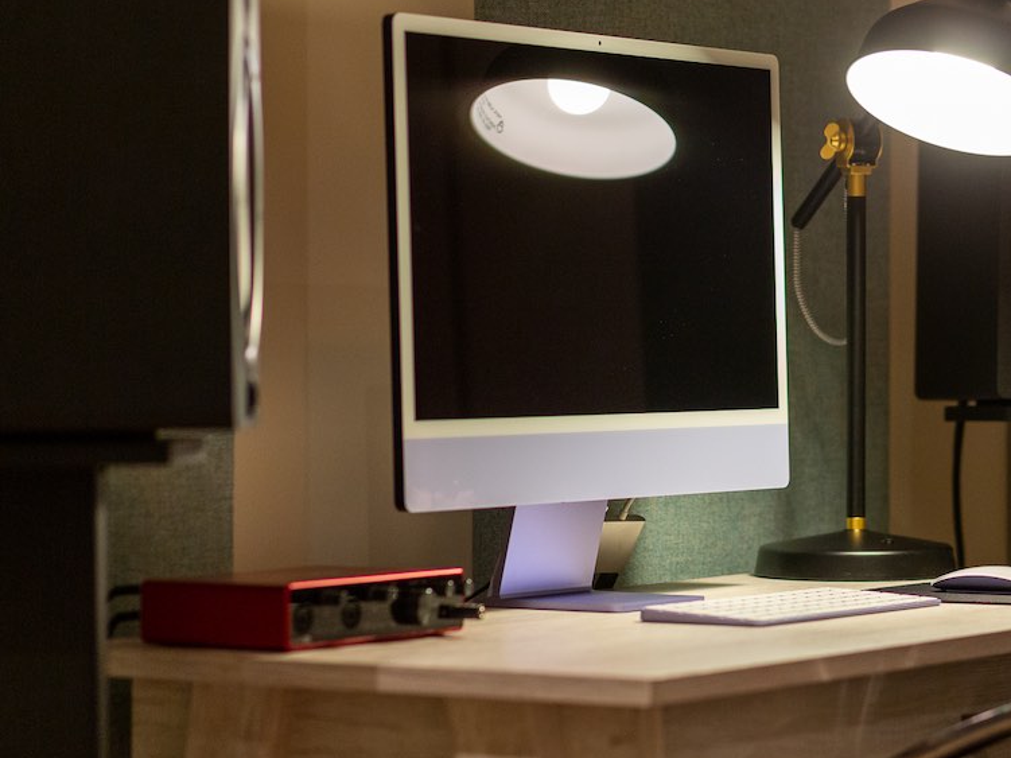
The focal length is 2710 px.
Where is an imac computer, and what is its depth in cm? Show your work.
Position in the image: (582, 280)
Opposite edges: (572, 34), (591, 605)
Size in pixels = √((591 − 572)² + (605 − 34)²) = 571 px
Physical size ≈ 44.4 cm
Distance from the camera = focal length × physical size ÷ size in pixels = 2710 × 44.4 ÷ 571 = 210.7 cm
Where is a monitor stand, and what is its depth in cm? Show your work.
Position in the image: (560, 563)
Opposite edges: (504, 545), (698, 601)
Size in pixels = √((698 − 504)² + (601 − 545)²) = 202 px
Physical size ≈ 15.7 cm
Distance from the camera = focal length × physical size ÷ size in pixels = 2710 × 15.7 ÷ 202 = 210.6 cm
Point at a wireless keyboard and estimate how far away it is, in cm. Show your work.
Position in the image: (782, 606)
Opposite edges: (640, 617), (937, 601)
Size in pixels = √((937 − 640)² + (617 − 601)²) = 297 px
Physical size ≈ 22.1 cm
Distance from the camera = focal length × physical size ÷ size in pixels = 2710 × 22.1 ÷ 297 = 201.7 cm
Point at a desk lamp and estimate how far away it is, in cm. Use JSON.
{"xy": [934, 104], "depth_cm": 233.9}
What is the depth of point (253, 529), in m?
2.120
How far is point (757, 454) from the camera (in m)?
2.237
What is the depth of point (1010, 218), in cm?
245.1
